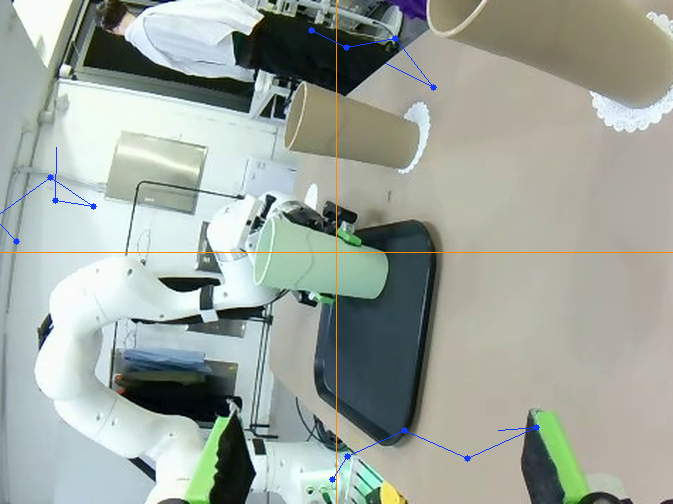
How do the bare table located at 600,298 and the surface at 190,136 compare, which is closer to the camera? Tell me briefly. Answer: the bare table located at 600,298
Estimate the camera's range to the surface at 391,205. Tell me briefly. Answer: 684 millimetres from the camera.
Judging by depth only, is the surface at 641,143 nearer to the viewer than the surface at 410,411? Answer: Yes
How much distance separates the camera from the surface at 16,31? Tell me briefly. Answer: Around 2974 millimetres.
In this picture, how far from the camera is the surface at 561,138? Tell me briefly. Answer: 385 millimetres, roughly.
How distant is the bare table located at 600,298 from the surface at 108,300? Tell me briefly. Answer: Around 778 millimetres.
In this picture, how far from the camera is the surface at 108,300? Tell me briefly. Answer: Looks like 837 millimetres.
